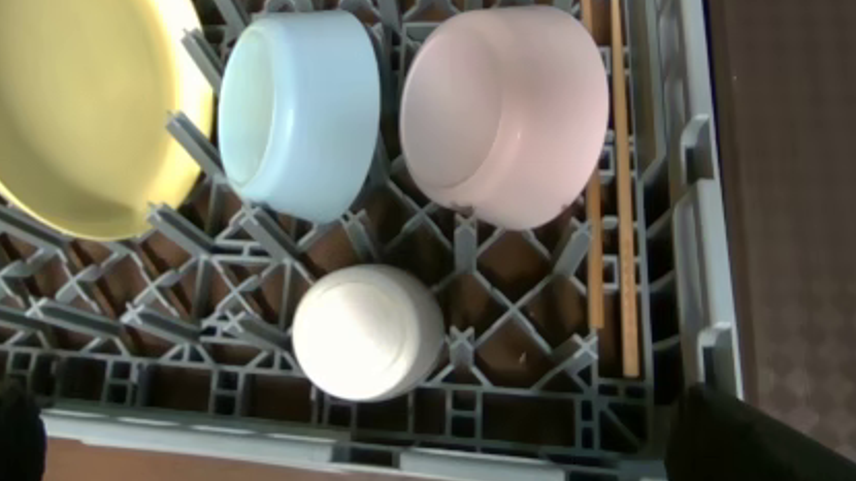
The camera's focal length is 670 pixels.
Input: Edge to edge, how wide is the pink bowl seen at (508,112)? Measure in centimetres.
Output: I'd estimate 10.6 centimetres.
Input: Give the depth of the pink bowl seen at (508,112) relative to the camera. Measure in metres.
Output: Estimated at 0.296 metres.
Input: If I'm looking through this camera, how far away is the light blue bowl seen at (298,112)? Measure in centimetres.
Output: I'd estimate 31.6 centimetres.
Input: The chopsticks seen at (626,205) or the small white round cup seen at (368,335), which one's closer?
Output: The small white round cup, by the look of it.
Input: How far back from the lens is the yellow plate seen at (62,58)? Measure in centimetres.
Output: 35.8 centimetres or so.
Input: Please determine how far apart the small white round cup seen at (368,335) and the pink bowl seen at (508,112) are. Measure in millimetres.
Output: Somewhere around 115 millimetres.
